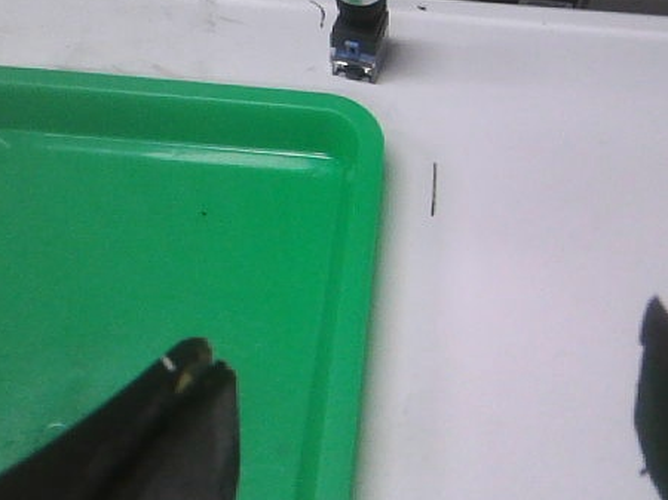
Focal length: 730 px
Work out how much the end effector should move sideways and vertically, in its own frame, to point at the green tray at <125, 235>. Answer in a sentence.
The alignment correction needed for the green tray at <125, 235> in the gripper's own frame is 15.8 centimeters left and 8.8 centimeters down.
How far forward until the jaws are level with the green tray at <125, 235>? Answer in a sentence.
The forward offset of the green tray at <125, 235> from the gripper's fingertips along the gripper's pointing direction is 25.2 centimeters.
